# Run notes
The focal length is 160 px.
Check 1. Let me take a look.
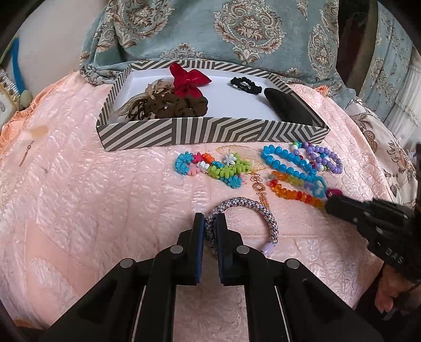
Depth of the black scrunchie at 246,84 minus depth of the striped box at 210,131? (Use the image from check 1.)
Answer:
139 millimetres
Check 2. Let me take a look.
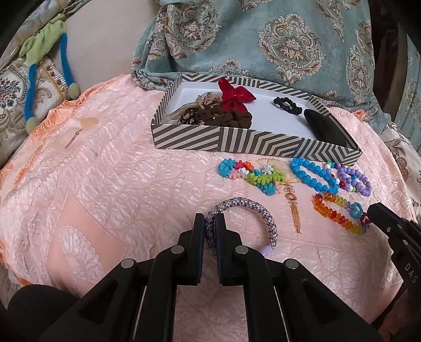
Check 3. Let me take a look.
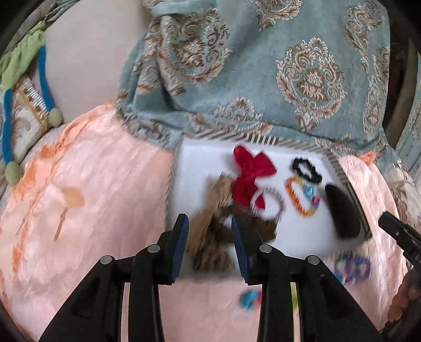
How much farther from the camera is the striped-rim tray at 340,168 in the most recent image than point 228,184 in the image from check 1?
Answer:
115 millimetres
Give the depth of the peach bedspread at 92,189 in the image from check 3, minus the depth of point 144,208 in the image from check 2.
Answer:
80 millimetres
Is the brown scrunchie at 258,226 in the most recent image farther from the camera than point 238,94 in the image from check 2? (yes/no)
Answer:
No
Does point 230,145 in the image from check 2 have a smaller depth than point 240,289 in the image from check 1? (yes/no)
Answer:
No
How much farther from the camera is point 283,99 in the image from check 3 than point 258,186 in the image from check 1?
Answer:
163 millimetres
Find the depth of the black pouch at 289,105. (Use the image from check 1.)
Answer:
224 millimetres
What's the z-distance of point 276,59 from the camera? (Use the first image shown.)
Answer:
356 millimetres
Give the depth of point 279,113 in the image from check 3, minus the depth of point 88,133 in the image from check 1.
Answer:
167 millimetres
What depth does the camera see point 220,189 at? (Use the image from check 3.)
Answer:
206 millimetres
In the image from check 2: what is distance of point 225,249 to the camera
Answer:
80 millimetres
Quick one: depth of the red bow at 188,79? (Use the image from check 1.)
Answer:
239 millimetres
